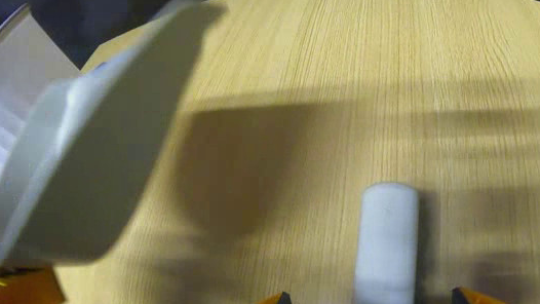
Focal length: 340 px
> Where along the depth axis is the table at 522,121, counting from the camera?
Roughly 22.3cm from the viewpoint.
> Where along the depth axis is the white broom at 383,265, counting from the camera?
Roughly 17.5cm from the viewpoint.
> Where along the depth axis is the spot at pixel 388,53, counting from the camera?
Roughly 32.7cm from the viewpoint.
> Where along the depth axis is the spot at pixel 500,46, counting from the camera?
Roughly 27.3cm from the viewpoint.
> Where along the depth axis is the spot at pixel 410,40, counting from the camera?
Roughly 32.6cm from the viewpoint.
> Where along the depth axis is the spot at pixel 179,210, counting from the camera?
Roughly 32.8cm from the viewpoint.
